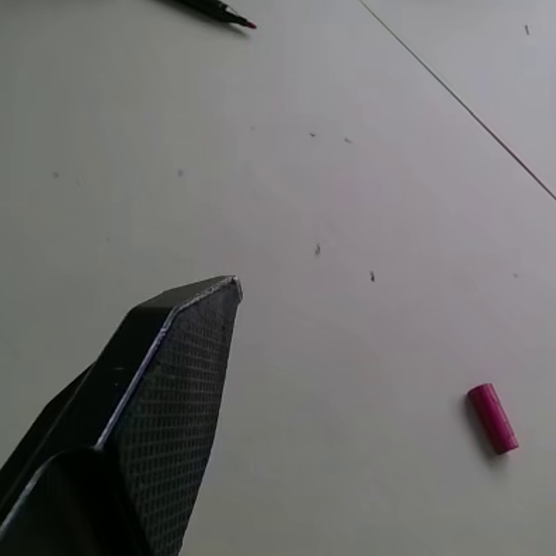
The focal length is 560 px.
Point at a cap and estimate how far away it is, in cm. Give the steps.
Pixel: (490, 417)
Edges: (477, 387), (508, 451)
Size in pixels = √((508 − 477)² + (451 − 387)²) = 71 px
Actual size ≈ 3.2 cm
Distance = focal length × actual size / size in pixels = 560 × 3.2 / 71 = 25.2 cm
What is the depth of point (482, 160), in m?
0.384
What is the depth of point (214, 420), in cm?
9.0
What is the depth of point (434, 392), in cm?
27.0
